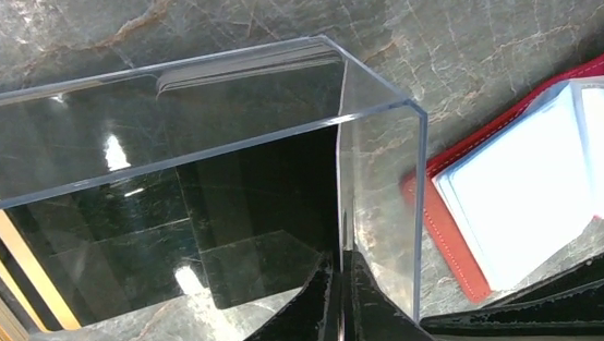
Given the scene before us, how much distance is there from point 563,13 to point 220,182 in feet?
0.488

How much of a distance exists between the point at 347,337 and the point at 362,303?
15 mm

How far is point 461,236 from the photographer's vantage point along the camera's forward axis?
22.4 centimetres

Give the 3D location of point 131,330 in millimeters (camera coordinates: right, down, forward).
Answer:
(-71, 67, 201)

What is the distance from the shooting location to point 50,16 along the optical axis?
0.138 m

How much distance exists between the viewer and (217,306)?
0.204 metres

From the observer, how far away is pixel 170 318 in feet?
0.665

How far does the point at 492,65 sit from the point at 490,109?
0.020m

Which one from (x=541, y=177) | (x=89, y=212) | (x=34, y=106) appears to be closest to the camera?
(x=34, y=106)

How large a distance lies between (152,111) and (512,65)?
0.140m

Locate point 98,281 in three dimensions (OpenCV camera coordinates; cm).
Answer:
(-7.4, 4.1, 17.8)

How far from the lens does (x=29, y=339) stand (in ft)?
0.591

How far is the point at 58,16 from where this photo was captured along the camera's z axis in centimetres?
13.8

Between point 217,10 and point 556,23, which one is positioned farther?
point 556,23

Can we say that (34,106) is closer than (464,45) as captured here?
Yes

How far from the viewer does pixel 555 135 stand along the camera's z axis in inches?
7.89

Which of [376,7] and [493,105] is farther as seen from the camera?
[493,105]

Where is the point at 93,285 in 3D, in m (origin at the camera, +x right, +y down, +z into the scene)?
(-0.076, 0.043, 0.179)

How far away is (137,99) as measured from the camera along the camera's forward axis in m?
0.142

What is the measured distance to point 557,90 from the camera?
0.192 m

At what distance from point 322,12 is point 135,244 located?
0.104m

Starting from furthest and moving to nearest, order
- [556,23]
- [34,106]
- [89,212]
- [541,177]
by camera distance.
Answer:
1. [541,177]
2. [556,23]
3. [89,212]
4. [34,106]

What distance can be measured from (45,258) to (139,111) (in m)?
0.070
